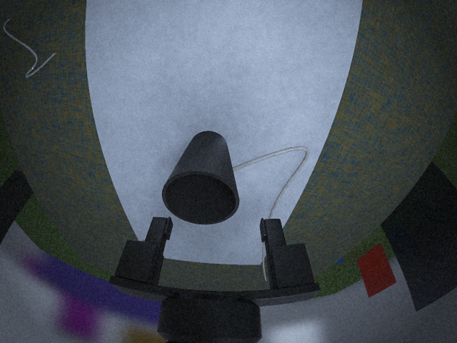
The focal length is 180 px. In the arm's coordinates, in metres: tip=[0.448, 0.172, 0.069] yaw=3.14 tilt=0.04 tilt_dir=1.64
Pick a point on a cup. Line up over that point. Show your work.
Cup: at (201, 189)
Where the gripper would land: (219, 152)
Gap right in the picture: about -0.020 m
Gap up in the picture: about -0.021 m
Picture right, in the arm's axes = (cos(yaw), sin(yaw)) = (cos(3.14), sin(3.14)) = (-1.000, 0.002)
Picture up, in the arm's axes = (-sin(yaw), cos(yaw)) = (-0.002, -1.000)
Move = gap right * picture right + gap up * picture up = -0.020 * (-1.000, 0.002) + (-0.021) * (-0.002, -1.000) = (0.020, 0.021) m
Goal = tip + move = (0.448, 0.172) + (0.020, 0.021) = (0.468, 0.193) m
Distance to move = sqrt(0.020^2 + 0.021^2) = 0.029 m
Lined up before the move (within 0.02 m)? 0.029 >= 0.02, so no
